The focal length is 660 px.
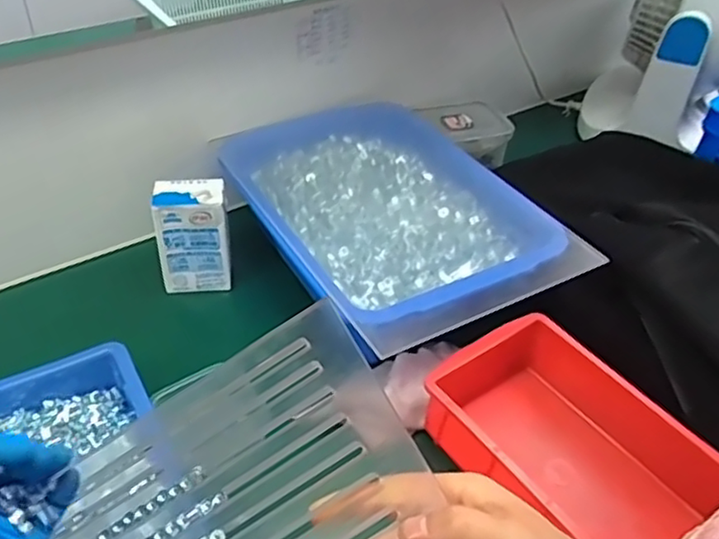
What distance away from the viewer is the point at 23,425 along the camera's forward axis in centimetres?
49.2

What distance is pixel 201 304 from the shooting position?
65.3cm

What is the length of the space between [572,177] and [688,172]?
125mm

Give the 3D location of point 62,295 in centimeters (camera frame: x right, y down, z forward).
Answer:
(-29.5, 2.5, 63.6)

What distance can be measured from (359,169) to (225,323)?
0.212m

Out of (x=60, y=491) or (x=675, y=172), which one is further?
(x=675, y=172)

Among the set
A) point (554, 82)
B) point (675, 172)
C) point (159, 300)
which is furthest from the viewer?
point (554, 82)

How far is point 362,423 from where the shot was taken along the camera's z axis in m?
0.348

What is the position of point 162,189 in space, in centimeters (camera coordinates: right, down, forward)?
(-18.4, -7.5, 60.2)

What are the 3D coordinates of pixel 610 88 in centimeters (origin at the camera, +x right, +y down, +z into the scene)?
(34.5, -25.0, 93.0)

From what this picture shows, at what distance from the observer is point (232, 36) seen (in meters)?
0.702

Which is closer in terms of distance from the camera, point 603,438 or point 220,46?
point 603,438

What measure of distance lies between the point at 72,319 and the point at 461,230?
0.392m

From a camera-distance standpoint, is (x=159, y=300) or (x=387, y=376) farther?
(x=159, y=300)

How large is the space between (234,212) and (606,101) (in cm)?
58.7

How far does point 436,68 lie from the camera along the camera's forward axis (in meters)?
0.928

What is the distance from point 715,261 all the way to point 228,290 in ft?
1.395

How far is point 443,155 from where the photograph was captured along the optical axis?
691 mm

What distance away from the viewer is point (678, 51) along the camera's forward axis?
2.622 ft

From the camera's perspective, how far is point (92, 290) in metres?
0.642

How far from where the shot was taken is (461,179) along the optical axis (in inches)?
26.26

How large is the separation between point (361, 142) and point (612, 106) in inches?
16.33

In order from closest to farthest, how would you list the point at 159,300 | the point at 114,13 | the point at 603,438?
the point at 603,438 → the point at 159,300 → the point at 114,13
